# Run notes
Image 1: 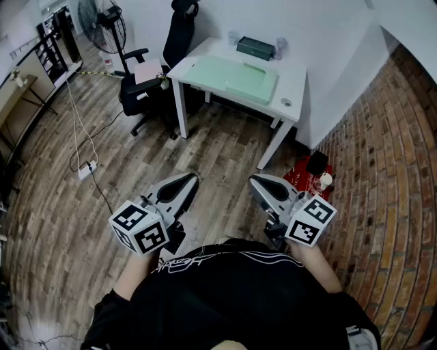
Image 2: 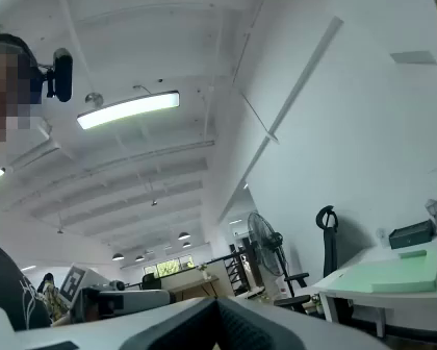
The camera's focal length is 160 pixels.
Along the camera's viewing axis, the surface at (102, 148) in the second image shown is 275 centimeters out.
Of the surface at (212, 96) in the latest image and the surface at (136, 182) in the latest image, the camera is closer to the surface at (212, 96) in the latest image.
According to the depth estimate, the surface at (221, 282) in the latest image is 239 centimeters from the camera.
